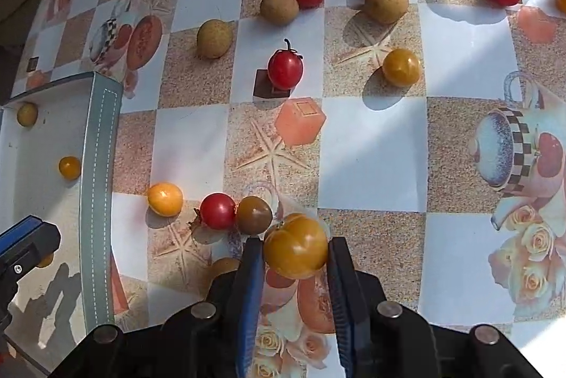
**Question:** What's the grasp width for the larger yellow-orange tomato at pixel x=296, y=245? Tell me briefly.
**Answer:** Roughly 24 millimetres.

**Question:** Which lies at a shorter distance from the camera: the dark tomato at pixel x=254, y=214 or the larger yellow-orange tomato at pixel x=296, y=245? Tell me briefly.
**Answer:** The larger yellow-orange tomato is nearer.

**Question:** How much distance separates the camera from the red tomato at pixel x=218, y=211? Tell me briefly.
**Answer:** Estimated at 187 millimetres.

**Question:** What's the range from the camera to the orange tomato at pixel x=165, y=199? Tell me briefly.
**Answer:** 199 millimetres, roughly.

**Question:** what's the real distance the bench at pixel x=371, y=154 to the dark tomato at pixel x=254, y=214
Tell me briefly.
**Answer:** Around 75 millimetres.

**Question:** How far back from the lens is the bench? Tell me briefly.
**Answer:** It's roughly 183 millimetres from the lens.

